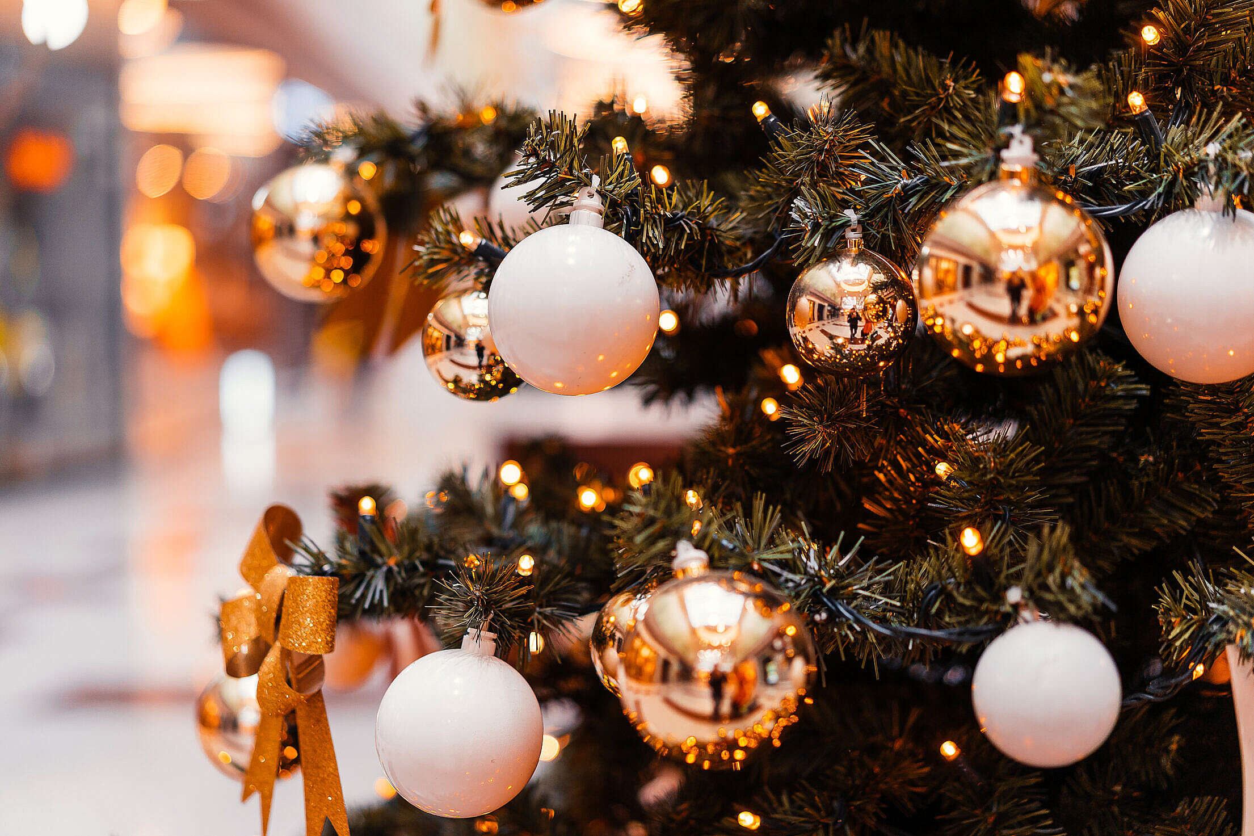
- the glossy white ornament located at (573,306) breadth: 0.06 m
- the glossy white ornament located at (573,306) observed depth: 0.43 m
